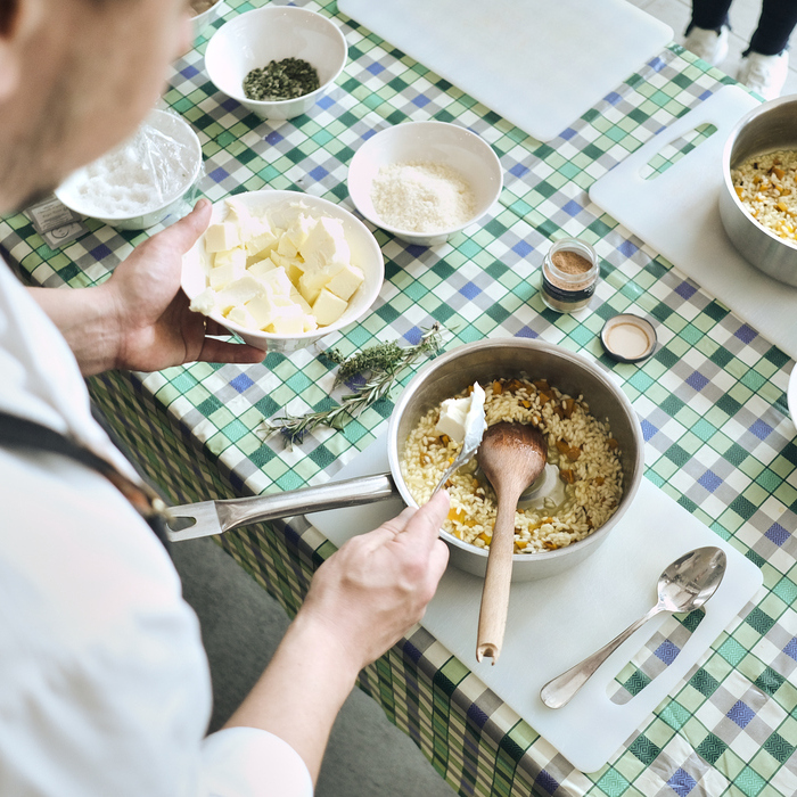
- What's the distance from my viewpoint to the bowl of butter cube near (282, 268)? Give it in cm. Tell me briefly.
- Somewhere near 92.4 cm.
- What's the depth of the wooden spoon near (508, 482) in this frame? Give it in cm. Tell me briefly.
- Roughly 81.2 cm.
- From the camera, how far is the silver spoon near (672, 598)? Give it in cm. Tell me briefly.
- About 81.0 cm.
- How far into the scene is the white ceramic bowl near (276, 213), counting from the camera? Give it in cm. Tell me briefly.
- About 97.5 cm from the camera.
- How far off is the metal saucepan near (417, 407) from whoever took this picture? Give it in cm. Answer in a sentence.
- The metal saucepan near (417, 407) sits about 85.5 cm away.
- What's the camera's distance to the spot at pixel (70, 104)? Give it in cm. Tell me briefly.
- Looks like 52.5 cm.
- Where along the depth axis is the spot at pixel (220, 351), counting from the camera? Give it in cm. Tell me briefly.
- Around 92.2 cm.
